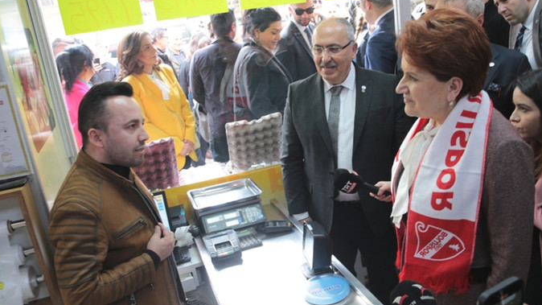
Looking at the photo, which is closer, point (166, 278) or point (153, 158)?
point (166, 278)

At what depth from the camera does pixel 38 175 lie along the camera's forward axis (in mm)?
1867

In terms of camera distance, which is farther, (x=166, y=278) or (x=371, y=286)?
(x=371, y=286)

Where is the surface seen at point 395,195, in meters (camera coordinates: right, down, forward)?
(0.50, 0.17, 1.75)

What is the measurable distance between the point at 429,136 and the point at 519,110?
0.66 m

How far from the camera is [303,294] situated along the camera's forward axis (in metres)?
1.82

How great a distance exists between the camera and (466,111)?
4.75 feet

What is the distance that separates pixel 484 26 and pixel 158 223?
2798 mm

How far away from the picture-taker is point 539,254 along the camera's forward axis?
1.94m

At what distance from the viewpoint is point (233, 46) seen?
2.87 m

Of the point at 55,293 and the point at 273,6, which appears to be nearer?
the point at 55,293

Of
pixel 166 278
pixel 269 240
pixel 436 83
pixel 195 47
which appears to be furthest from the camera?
pixel 195 47

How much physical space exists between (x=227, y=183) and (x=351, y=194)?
0.81 meters

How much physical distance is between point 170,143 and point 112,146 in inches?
37.4

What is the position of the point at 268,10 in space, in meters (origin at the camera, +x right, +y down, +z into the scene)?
(-0.01, -0.91, 2.84)

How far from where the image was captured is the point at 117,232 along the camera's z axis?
1.65 meters

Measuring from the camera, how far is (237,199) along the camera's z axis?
2500mm

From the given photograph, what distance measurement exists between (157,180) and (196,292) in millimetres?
705

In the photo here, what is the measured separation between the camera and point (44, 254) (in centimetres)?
182

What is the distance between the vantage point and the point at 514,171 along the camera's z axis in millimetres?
1331

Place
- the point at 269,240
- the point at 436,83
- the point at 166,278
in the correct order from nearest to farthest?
the point at 436,83 < the point at 166,278 < the point at 269,240

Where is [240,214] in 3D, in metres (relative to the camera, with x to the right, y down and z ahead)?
(-0.17, 0.34, 2.45)

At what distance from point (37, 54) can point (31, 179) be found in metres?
0.87
